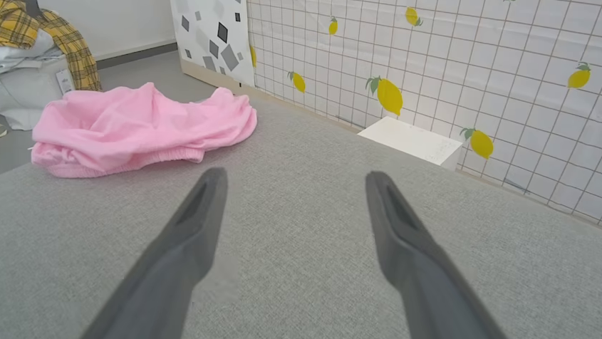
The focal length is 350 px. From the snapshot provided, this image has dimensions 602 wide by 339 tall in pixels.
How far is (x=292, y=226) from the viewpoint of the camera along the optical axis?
1.026 feet

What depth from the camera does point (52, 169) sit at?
380 millimetres

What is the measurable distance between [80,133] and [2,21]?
101.4cm

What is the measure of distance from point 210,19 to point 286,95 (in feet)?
1.461

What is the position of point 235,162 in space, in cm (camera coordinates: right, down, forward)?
(-7.4, -0.9, 39.9)

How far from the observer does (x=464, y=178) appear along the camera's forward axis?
1.292 ft

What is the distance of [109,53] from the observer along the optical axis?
172.1 centimetres

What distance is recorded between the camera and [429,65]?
83.3 cm

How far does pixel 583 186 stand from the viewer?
0.728 meters

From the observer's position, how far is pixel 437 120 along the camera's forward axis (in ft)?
2.895

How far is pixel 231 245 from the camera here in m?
0.294

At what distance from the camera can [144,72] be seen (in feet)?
5.523

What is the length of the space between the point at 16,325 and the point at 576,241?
0.447 meters

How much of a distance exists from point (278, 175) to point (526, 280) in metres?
0.231

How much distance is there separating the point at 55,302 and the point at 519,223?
0.388 m

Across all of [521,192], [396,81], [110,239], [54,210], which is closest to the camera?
[110,239]

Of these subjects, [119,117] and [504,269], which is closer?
[504,269]

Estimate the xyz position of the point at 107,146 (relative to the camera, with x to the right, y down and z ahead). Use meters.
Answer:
(-0.197, -0.024, 0.349)

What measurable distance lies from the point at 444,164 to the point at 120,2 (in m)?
1.683

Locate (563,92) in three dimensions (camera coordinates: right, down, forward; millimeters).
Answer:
(502, -148, 679)

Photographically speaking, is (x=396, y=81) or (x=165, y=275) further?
(x=396, y=81)

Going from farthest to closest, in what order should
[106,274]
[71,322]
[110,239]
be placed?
[110,239], [106,274], [71,322]

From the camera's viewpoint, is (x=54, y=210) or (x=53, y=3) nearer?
(x=54, y=210)
